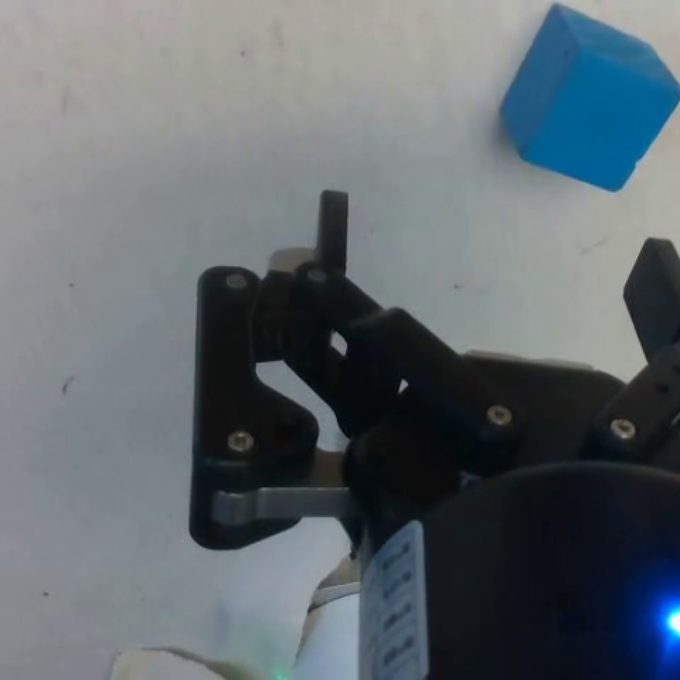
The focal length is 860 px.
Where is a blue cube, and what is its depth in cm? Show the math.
Position in the image: (591, 98)
Endpoints: (556, 170), (624, 34)
Size in the image = sqrt((624 - 556)^2 + (170 - 34)^2) = 152 px
Actual size: about 6.3 cm
Distance = focal length * actual size / size in the image = 860 * 6.3 / 152 = 35.6 cm
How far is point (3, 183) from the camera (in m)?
0.404
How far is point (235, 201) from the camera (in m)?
0.417
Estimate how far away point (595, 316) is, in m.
0.479
